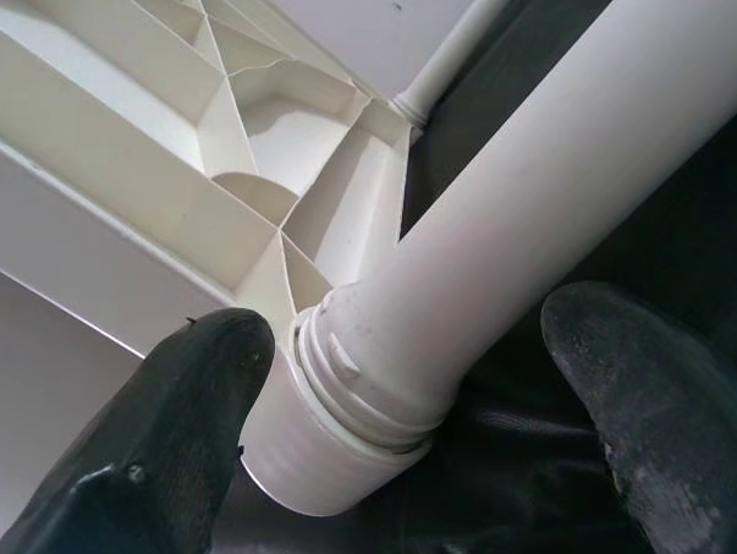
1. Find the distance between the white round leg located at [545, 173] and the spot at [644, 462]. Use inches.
Best guess: 2.1 inches.
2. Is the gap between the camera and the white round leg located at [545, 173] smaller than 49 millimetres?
no
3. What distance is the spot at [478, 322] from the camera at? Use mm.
It's about 106 millimetres away.
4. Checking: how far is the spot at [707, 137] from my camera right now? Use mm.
Its depth is about 92 millimetres.
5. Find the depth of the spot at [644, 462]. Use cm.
I'd estimate 7.2 centimetres.
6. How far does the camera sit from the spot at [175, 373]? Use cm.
Close to 6.9 centimetres.
